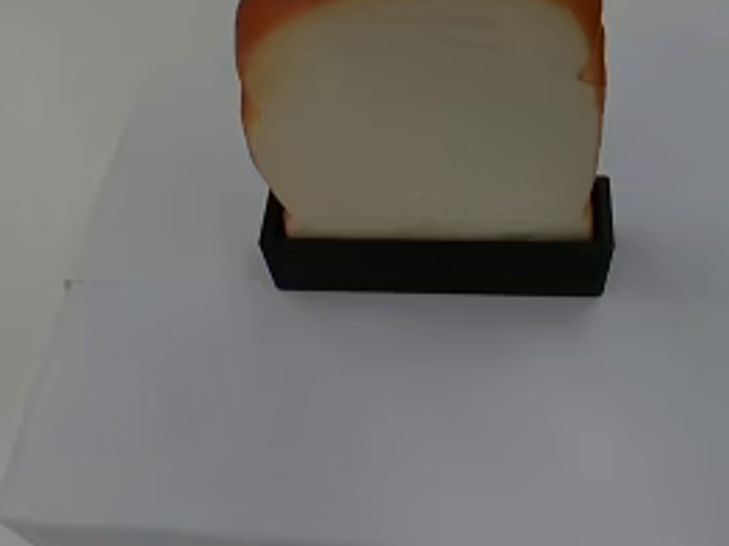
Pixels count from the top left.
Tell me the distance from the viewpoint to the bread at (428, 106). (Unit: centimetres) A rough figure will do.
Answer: 24cm.
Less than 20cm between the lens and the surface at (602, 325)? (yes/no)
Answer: No.
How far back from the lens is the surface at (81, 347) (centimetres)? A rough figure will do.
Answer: 31cm.
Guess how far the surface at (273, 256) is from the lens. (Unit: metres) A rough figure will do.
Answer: 0.29m.
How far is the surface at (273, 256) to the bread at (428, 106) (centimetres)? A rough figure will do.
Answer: 8cm.
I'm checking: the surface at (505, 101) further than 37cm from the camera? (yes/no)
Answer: No.
